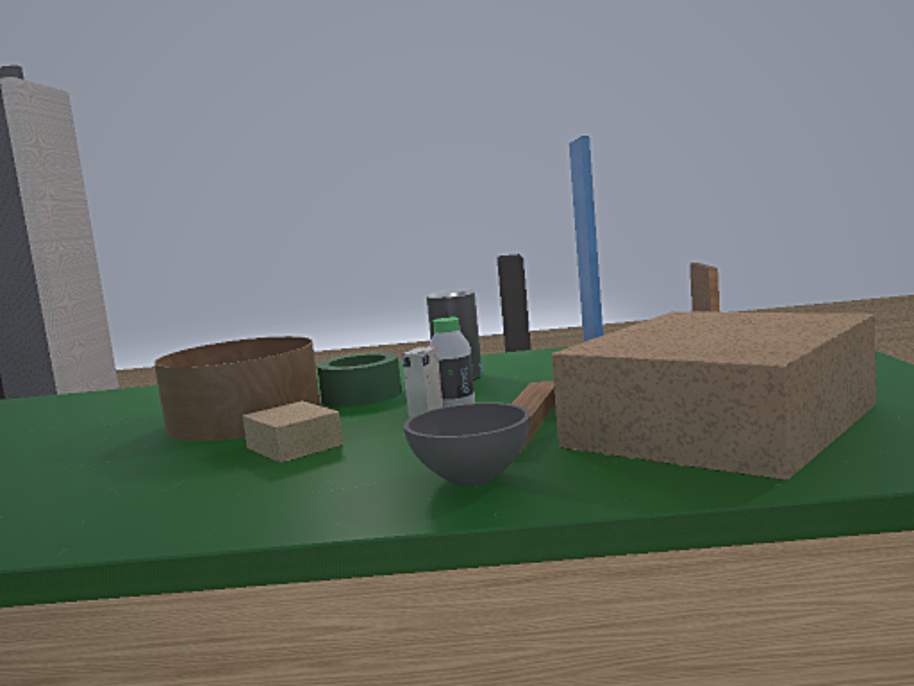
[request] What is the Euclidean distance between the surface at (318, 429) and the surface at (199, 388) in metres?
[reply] 0.173 m
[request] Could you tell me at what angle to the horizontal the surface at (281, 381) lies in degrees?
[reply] 90°
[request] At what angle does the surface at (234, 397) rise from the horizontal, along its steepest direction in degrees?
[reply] 89°
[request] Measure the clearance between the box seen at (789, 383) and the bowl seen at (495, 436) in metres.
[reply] 0.050 m
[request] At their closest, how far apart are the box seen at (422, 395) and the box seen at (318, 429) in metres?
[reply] 0.089 m
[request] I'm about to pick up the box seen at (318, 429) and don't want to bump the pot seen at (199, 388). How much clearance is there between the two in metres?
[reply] 0.040 m
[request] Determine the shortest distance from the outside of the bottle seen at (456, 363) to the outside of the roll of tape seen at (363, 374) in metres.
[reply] 0.083 m
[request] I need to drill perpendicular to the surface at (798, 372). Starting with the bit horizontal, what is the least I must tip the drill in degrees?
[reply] 0°
